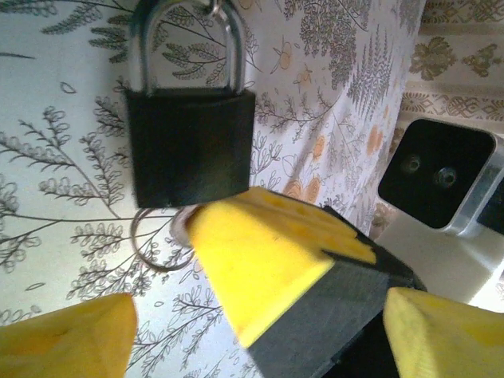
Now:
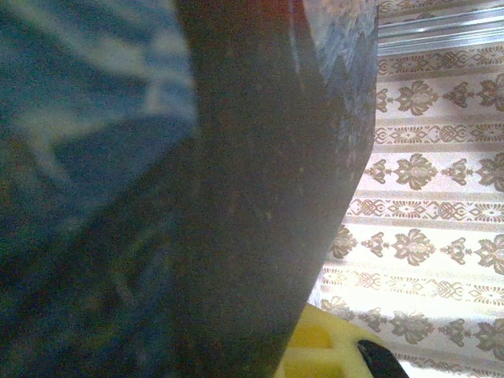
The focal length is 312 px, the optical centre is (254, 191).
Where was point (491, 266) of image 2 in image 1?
out of view
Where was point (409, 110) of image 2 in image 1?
out of view
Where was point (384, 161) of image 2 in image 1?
[495, 47]
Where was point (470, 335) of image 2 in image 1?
out of view
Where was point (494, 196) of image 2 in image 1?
out of view
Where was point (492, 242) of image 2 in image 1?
out of view
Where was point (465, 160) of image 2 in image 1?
out of view
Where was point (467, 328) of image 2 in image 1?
out of view
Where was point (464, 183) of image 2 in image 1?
out of view
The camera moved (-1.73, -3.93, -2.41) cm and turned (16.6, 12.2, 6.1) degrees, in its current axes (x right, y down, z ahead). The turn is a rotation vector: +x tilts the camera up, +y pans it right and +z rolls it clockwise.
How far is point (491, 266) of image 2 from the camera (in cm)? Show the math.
Match in image 1: out of view, so can't triangulate
Estimated depth ≈ 52.5 cm
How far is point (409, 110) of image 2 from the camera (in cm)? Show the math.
Match in image 1: out of view, so can't triangulate
Estimated depth ≈ 59.1 cm
